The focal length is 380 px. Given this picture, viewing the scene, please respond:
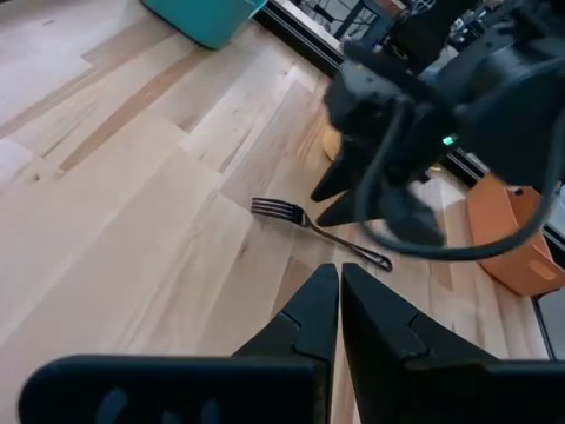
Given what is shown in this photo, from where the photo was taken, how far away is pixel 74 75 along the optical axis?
33.5 centimetres

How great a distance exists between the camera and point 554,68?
0.18m

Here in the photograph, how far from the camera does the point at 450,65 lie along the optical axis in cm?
27.5

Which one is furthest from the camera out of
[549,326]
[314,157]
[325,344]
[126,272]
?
[549,326]

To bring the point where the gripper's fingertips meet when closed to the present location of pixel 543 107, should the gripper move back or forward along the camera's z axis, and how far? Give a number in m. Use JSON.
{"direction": "forward", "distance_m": 0.083}

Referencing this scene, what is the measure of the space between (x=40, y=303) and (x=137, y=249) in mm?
66

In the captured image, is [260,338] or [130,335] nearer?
[260,338]

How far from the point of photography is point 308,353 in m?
0.06

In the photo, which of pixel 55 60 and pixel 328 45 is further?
pixel 328 45

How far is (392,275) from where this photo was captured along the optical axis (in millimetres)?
410

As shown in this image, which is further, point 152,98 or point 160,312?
point 152,98

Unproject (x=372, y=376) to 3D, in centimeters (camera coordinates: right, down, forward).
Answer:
(1.8, 3.2, 7.3)

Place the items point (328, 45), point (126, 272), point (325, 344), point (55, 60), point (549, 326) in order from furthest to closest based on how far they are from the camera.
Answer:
point (328, 45)
point (549, 326)
point (55, 60)
point (126, 272)
point (325, 344)

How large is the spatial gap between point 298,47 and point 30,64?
41.2cm

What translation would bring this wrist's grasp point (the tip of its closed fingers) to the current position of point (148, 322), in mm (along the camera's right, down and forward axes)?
(-102, 50, 137)

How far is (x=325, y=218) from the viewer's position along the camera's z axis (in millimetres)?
352

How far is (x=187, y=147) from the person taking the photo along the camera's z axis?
1.173ft

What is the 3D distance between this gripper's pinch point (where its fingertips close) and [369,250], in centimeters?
31.2

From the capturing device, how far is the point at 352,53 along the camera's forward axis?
0.885 feet

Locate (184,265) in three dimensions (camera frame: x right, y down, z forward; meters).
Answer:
(-0.071, 0.039, 0.284)

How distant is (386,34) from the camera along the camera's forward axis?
23.09 inches

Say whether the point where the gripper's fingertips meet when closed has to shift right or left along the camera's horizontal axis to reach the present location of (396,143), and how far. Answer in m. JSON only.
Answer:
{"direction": "right", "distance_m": 0.066}

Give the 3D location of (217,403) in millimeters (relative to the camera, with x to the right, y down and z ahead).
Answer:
(-6, 18, 35)

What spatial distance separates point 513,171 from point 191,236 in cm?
22.7

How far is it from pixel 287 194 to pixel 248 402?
361mm

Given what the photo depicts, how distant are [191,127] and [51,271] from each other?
0.628ft

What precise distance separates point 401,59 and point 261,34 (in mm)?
222
